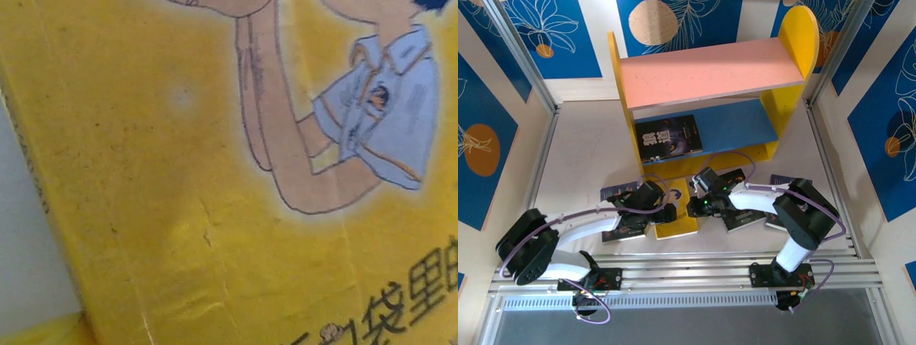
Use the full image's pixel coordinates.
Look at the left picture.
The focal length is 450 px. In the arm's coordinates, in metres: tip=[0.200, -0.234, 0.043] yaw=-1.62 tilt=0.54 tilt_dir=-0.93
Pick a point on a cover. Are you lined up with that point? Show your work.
Cover: at (257, 183)
Where the gripper would land: (271, 320)
Error right in the image ≈ -0.003 m
Error up in the image ≈ 0.032 m
Image right, in the arm's axes = (cos(yaw), sin(yaw)) = (cos(-1.62), sin(-1.62)) = (-0.049, -0.999)
Image up, in the arm's axes = (-sin(yaw), cos(yaw)) = (0.999, -0.049)
Move = error right × image right + error up × image up = -0.003 × (-0.049, -0.999) + 0.032 × (0.999, -0.049) = (0.032, 0.001) m
Goal = tip + move = (0.200, -0.234) + (0.032, 0.001) = (0.232, -0.233) m
Length of the move = √(0.032² + 0.001²) = 0.032 m
Lined up (within 0.02 m)? 0.032 ≥ 0.02, so no
